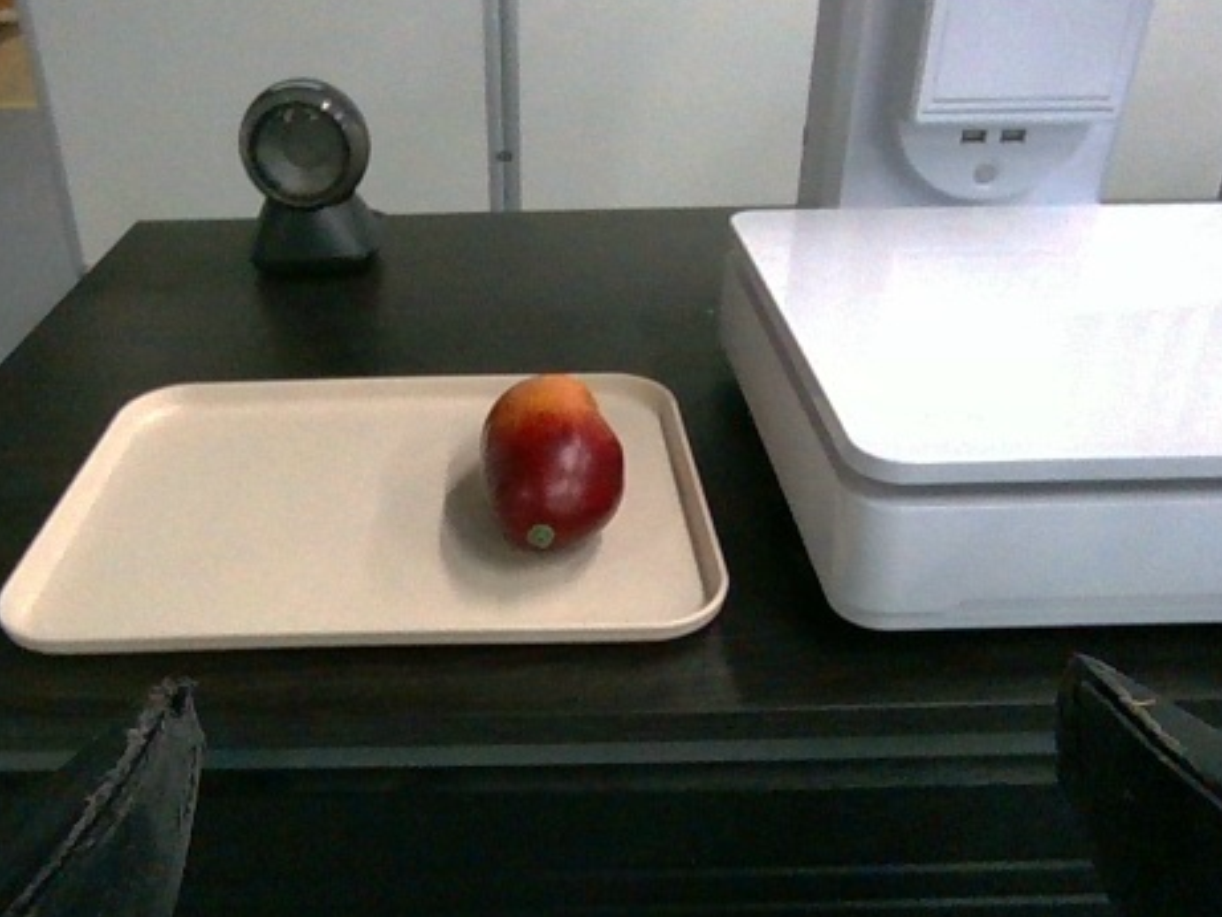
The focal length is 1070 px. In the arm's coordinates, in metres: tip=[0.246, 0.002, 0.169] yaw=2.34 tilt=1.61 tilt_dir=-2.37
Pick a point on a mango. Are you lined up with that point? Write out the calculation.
Mango: pixel (555, 462)
Where the gripper would land if it went straight down: below the picture
Error right in the picture ≈ 0.007 m
Error up in the picture ≈ 0.322 m
Picture right, in the arm's axes = (cos(yaw), sin(yaw)) = (cos(2.34), sin(2.34)) = (-0.696, 0.718)
Picture up, in the arm's axes = (-sin(yaw), cos(yaw)) = (-0.718, -0.696)
Move = error right × picture right + error up × picture up = 0.007 × (-0.696, 0.718) + 0.322 × (-0.718, -0.696) = (-0.236, -0.219) m
Goal = tip + move = (0.246, 0.002) + (-0.236, -0.219) = (0.010, -0.217) m
Distance to move = √((-0.236)² + (-0.219)²) = 0.322 m
Lined up (within 0.02 m)? 0.322 ≥ 0.02, so no
